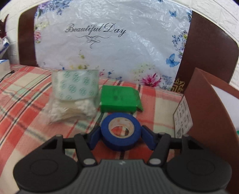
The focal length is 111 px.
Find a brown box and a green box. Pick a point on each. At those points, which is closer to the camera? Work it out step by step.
Brown box: at (209, 113), depth ≈ 9.0 cm
Green box: at (119, 99), depth ≈ 18.4 cm
Compare the depths: 9.0 < 18.4
Answer: brown box
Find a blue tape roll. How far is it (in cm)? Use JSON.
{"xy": [121, 131], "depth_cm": 14.1}
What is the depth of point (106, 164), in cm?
5.3
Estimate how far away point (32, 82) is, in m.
0.225
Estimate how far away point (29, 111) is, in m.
0.153
